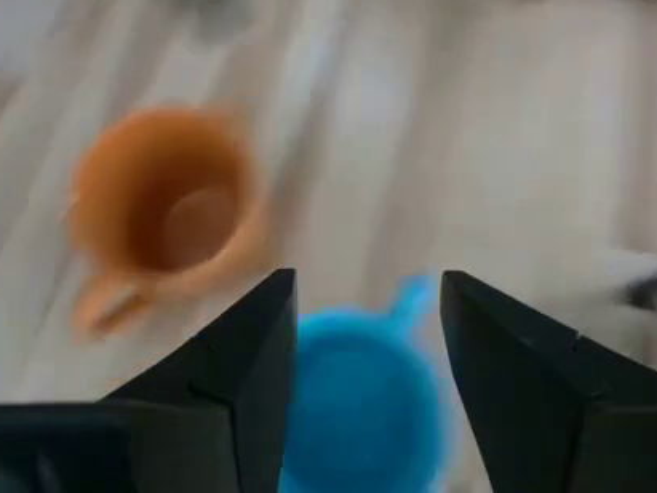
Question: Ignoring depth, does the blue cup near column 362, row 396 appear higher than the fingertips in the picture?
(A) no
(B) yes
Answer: A

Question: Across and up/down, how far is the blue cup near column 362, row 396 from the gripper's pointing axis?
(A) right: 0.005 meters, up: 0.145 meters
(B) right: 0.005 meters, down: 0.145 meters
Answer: B

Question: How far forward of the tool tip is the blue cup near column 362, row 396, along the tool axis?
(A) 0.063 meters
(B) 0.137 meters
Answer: B

